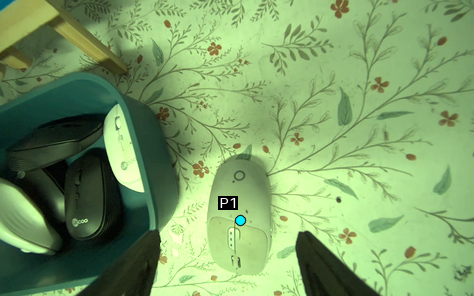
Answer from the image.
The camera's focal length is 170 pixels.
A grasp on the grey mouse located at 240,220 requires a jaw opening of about 6.0 centimetres.
